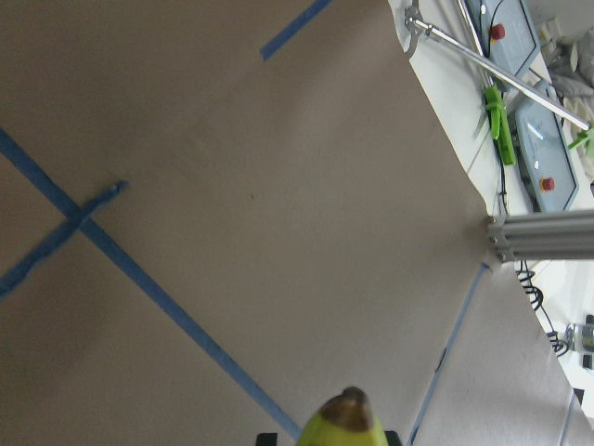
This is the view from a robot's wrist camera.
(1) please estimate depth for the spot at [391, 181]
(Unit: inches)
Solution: about 19.0 inches
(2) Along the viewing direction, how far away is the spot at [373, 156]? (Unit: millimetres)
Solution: about 466 millimetres
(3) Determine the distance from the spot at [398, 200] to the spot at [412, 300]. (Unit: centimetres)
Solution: about 11.6 centimetres
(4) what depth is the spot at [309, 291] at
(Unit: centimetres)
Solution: about 39.4 centimetres
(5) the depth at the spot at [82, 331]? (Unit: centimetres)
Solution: about 26.9 centimetres
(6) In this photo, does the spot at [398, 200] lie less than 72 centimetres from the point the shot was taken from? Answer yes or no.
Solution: yes
